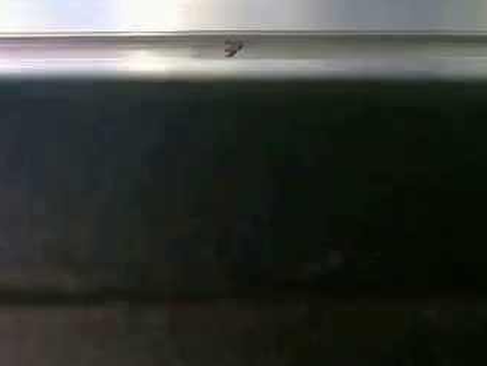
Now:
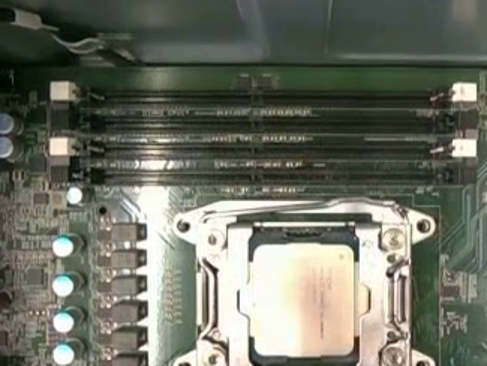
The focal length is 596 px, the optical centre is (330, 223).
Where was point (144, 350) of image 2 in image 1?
out of view
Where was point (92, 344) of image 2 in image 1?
out of view
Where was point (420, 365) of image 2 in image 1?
out of view
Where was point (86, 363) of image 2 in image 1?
out of view
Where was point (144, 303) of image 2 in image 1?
out of view
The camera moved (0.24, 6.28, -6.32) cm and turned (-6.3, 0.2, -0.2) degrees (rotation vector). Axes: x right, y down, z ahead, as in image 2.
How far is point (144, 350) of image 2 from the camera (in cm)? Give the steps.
In image 1: out of view, so can't triangulate
Depth by eye ≈ 23.7 cm
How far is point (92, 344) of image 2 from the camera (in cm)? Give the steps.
In image 1: out of view, so can't triangulate
Depth by eye ≈ 23.6 cm
